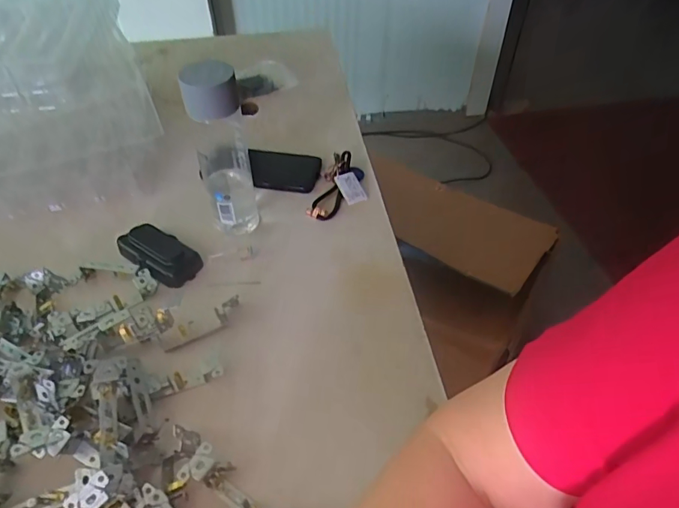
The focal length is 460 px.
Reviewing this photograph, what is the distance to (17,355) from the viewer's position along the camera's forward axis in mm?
431

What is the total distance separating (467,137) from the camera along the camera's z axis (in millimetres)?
2454

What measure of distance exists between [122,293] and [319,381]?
0.815ft

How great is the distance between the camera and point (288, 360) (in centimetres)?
45.7

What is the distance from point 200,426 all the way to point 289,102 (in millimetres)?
695

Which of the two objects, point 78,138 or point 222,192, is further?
point 78,138

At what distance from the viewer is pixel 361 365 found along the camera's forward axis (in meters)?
0.454

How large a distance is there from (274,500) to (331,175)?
1.401 ft

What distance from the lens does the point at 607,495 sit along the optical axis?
8.93 inches

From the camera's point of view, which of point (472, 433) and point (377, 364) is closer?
point (472, 433)

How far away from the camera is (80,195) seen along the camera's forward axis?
60.5 cm

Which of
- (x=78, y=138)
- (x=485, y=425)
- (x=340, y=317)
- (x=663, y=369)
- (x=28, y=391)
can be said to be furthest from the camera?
(x=78, y=138)

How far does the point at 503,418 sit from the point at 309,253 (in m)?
0.311

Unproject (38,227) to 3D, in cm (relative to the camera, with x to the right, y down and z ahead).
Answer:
(-39.3, -3.5, 59.4)

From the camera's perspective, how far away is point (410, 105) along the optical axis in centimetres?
243.3

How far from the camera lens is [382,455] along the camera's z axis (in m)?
0.400

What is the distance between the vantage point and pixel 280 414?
1.370 feet

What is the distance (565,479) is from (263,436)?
0.242m

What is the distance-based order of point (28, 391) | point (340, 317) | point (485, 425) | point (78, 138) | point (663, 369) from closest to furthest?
point (663, 369), point (485, 425), point (28, 391), point (340, 317), point (78, 138)

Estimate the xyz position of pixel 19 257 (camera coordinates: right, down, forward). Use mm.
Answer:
(-405, 4, 576)

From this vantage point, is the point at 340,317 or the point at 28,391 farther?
the point at 340,317

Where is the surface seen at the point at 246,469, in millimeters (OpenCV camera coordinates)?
(-77, 179, 383)

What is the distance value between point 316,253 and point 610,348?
36.1 centimetres
